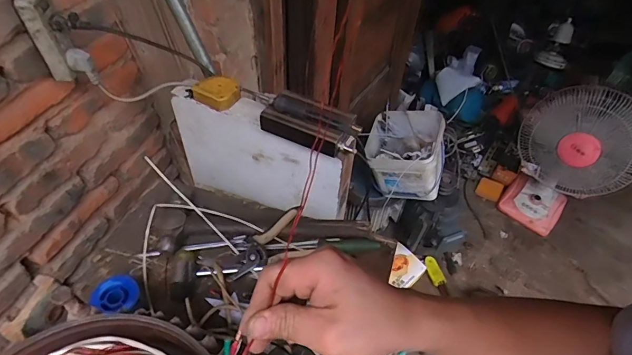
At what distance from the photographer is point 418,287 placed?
4.671ft

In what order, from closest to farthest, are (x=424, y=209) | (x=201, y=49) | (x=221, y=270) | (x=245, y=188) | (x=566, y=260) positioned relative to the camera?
(x=221, y=270)
(x=201, y=49)
(x=245, y=188)
(x=424, y=209)
(x=566, y=260)

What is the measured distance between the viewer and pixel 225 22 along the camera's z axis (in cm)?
82.7

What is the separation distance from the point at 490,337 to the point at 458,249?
1.298 meters

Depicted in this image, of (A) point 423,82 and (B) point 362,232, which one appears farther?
(A) point 423,82

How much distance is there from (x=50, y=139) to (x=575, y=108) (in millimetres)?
1427

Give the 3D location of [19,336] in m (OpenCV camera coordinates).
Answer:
(-0.256, 0.139, 0.356)

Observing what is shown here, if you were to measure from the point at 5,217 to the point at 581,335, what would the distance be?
86.0 cm

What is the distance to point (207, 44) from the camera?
2.703 feet

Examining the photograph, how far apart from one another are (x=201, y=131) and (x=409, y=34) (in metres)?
1.148

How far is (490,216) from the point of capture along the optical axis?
1596 mm

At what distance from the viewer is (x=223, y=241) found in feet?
2.169

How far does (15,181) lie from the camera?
0.704 m

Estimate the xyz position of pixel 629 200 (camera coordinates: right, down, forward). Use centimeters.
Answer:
(133.8, 9.9, 158.5)

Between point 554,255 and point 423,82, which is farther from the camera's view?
point 423,82

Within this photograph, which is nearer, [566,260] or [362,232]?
[362,232]

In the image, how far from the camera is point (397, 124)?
1.273m

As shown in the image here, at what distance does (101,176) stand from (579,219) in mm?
1708

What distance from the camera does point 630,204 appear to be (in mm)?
1581

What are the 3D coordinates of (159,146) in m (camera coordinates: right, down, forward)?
(-0.404, -0.079, 1.059)

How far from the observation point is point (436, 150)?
110.0 centimetres

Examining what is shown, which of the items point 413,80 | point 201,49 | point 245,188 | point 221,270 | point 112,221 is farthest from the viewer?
point 413,80

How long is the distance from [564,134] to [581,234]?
0.491 m
